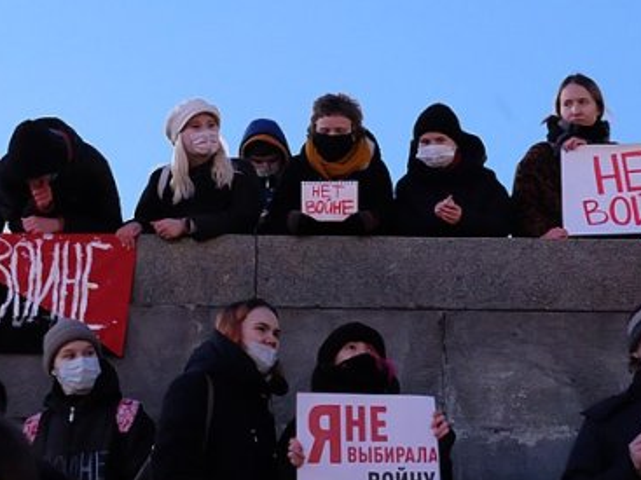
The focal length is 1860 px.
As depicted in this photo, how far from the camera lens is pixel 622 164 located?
9.34 meters

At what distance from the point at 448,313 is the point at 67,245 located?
1.90 meters

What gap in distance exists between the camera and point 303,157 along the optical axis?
9.48 m

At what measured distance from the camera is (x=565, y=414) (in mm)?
9060

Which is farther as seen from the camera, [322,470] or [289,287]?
[289,287]

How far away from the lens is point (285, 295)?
359 inches

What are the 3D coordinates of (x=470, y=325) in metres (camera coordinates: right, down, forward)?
(0.73, 0.42, 9.12)

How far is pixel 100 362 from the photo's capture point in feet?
25.8

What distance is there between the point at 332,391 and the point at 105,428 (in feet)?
3.14

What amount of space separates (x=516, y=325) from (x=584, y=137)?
1134mm

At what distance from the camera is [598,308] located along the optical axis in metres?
9.18

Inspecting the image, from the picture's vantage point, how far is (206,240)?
9.12 metres

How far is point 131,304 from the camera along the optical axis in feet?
29.9

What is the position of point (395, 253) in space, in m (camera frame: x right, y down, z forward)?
(0.37, 0.07, 9.16)

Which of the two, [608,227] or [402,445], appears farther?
[608,227]

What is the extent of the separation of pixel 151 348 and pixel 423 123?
72.1 inches

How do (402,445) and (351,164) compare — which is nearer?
(402,445)

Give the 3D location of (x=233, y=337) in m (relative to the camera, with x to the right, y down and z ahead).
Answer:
(-0.36, 0.40, 7.60)

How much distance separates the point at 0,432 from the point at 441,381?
18.4 ft

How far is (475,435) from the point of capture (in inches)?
353

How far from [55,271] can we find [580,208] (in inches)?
104
